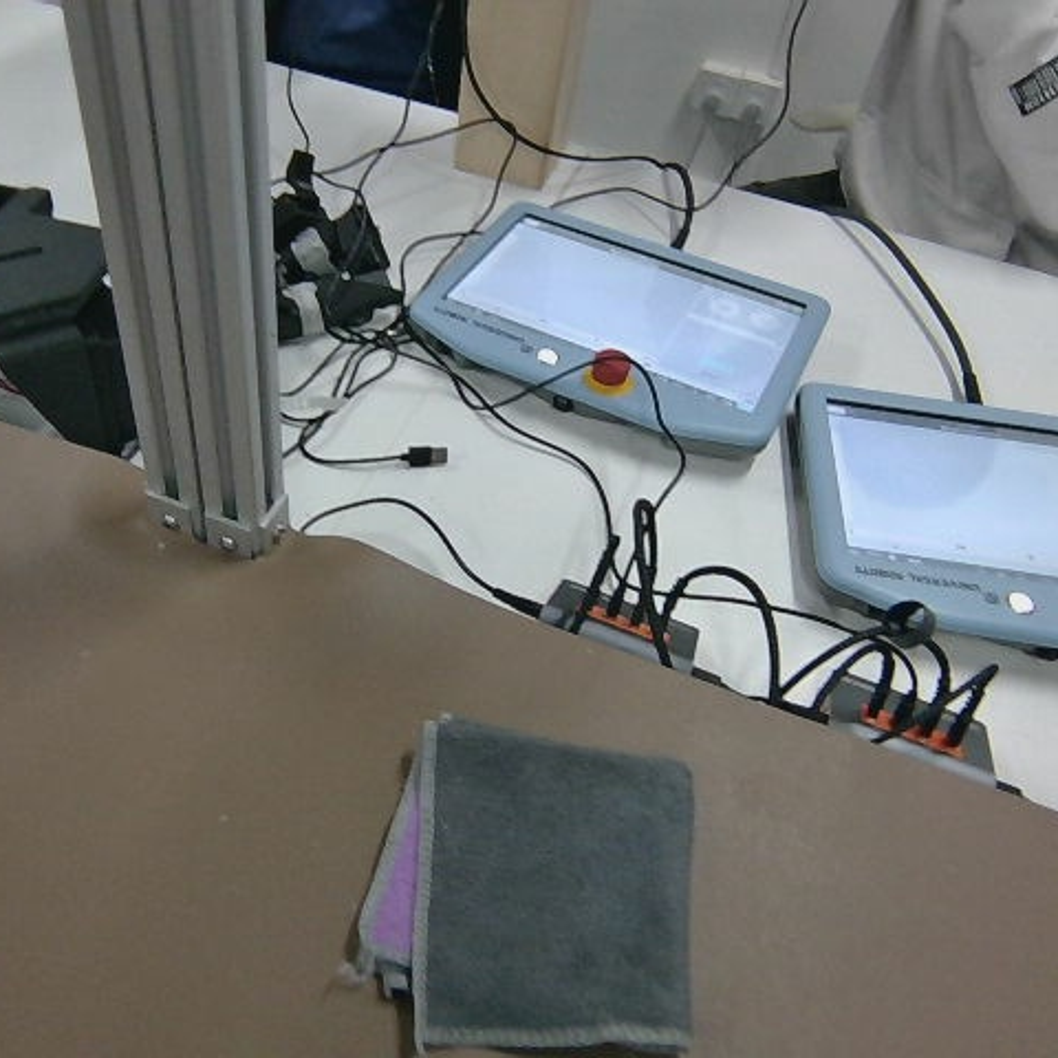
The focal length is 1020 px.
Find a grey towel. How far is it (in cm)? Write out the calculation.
Location: (549, 942)
Opposite edges: (418, 883), (689, 886)
Span in pixels = √((689 - 418)² + (886 - 883)²) = 271 px
Real span ≈ 11.0 cm
Depth = focal length × real span / span in pixels = 1020 × 11.0 / 271 = 41.4 cm
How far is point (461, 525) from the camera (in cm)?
69.1
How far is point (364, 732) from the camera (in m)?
0.463
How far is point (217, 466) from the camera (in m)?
0.479
